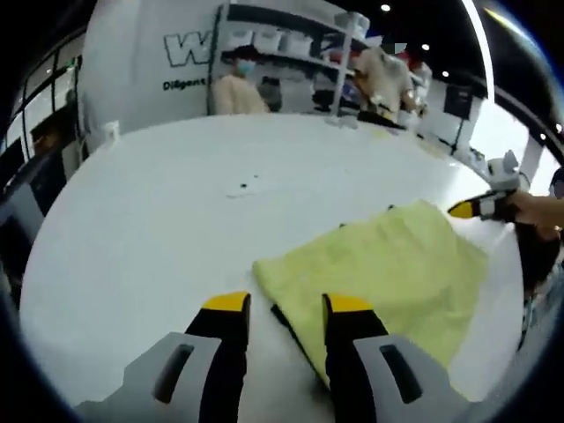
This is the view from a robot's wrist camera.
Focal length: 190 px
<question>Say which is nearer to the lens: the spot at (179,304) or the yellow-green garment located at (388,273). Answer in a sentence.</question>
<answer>The spot at (179,304) is the nearer one.</answer>
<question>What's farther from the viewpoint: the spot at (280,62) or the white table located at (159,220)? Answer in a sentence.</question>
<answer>That's the spot at (280,62).</answer>
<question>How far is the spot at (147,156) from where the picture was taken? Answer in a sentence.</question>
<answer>It's about 34.8 cm away.</answer>
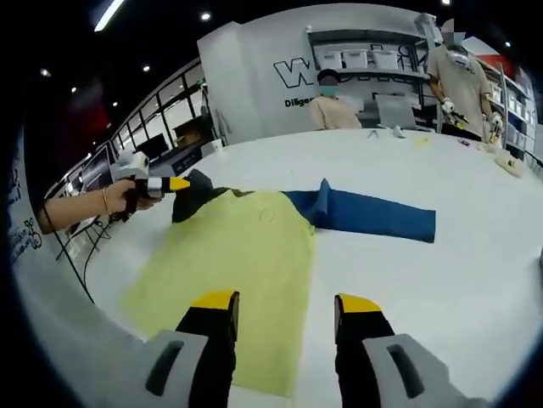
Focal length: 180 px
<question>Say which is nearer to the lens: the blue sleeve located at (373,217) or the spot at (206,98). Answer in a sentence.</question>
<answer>The blue sleeve located at (373,217) is the nearer one.</answer>
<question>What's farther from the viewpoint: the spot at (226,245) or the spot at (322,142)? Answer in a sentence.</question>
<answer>That's the spot at (322,142).</answer>
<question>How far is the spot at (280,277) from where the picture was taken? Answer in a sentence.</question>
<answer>It's about 24.1 cm away.</answer>
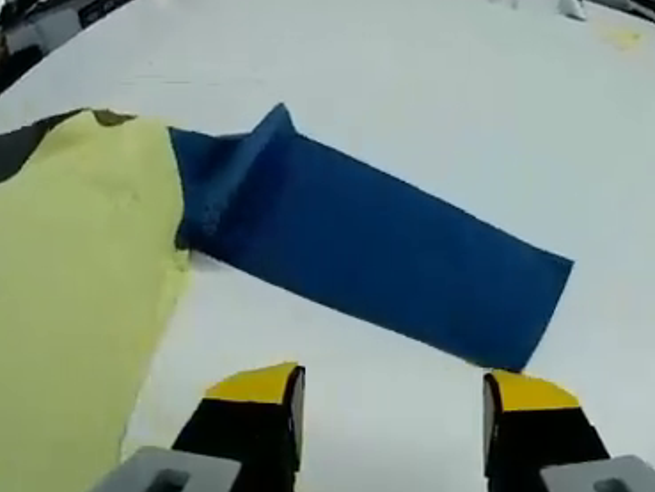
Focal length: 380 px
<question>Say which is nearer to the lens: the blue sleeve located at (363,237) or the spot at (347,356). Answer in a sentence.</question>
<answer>The spot at (347,356) is the nearer one.</answer>
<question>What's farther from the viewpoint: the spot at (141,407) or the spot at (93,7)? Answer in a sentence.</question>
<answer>That's the spot at (93,7).</answer>
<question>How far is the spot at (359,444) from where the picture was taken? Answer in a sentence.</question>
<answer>It's about 16.6 cm away.</answer>
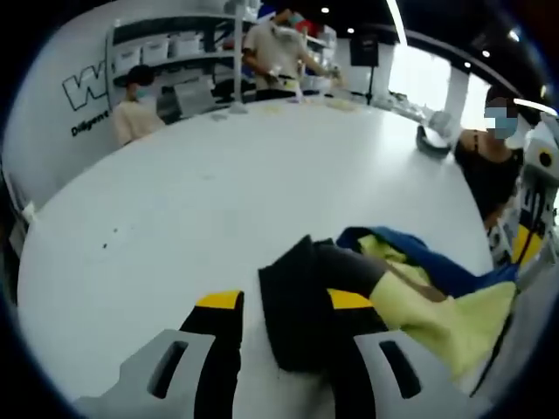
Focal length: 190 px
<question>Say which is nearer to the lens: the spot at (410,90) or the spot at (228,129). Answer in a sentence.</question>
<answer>The spot at (228,129) is the nearer one.</answer>
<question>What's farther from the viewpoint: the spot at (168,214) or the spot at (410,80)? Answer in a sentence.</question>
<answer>That's the spot at (410,80).</answer>
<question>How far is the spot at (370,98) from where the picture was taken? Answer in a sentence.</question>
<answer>It's about 157.7 cm away.</answer>
